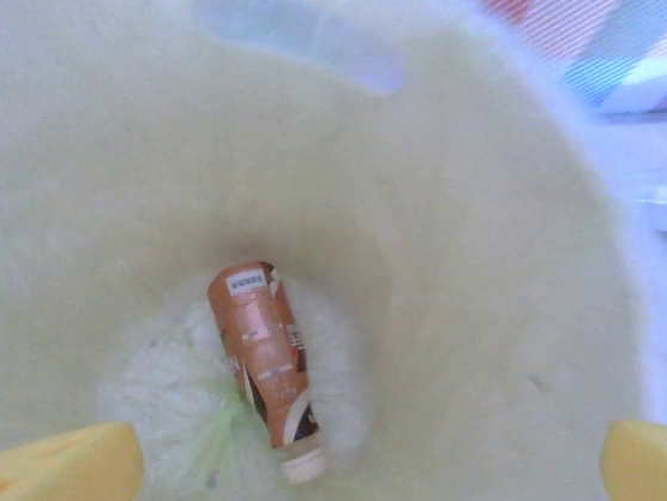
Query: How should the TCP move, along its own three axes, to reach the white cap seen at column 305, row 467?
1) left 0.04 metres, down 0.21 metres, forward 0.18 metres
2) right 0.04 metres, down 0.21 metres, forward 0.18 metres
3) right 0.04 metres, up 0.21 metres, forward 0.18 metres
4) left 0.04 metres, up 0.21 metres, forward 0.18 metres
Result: 1
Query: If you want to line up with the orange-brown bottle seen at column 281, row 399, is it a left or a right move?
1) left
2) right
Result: 1
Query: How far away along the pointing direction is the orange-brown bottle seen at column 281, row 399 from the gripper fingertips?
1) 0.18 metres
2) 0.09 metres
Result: 1
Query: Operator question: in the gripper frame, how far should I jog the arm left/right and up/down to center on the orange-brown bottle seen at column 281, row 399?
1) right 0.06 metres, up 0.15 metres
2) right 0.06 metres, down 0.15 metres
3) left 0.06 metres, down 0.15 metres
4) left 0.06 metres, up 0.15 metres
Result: 3
